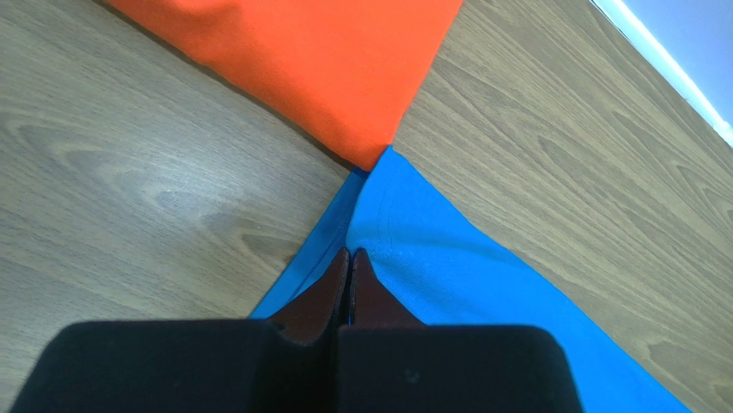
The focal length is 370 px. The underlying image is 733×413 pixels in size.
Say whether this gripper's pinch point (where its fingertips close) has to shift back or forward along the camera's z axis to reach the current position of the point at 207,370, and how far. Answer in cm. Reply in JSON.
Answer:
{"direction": "back", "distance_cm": 11.7}

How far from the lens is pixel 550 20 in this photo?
304 mm

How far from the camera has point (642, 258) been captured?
0.336 metres

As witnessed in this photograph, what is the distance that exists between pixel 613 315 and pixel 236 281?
0.312 metres

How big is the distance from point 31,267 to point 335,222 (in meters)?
0.154

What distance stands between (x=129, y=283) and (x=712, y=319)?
19.96 inches

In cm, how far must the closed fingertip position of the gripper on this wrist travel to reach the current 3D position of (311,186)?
9.2

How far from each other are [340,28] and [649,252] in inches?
13.29

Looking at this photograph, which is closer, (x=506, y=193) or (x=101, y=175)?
(x=101, y=175)

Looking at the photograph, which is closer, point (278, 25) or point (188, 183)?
point (278, 25)

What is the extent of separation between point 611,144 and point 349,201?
24.9 centimetres

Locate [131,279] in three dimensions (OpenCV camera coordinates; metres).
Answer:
(-0.124, 0.036, 0.194)

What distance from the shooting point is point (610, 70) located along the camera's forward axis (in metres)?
0.328

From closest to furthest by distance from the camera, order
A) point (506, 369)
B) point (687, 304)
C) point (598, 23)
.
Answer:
point (506, 369)
point (598, 23)
point (687, 304)

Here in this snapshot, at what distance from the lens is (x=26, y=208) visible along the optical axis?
0.179 meters

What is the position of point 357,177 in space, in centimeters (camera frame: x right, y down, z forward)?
(-0.7, -2.2, 23.9)

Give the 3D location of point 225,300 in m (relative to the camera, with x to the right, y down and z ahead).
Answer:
(-0.081, 0.050, 0.210)

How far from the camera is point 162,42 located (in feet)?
0.663

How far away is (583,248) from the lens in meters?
0.310

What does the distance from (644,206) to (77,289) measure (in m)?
0.431

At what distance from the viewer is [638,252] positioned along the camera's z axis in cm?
33.4

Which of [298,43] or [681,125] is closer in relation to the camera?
[298,43]

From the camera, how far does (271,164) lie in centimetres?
22.1

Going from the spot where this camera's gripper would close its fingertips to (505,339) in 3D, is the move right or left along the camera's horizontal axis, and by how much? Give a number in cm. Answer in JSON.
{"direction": "right", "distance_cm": 1.8}

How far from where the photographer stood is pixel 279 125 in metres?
0.223

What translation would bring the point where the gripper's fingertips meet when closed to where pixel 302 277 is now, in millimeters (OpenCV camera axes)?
(-34, 21, 74)

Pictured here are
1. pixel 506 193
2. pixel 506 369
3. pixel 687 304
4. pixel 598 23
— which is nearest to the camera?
pixel 506 369
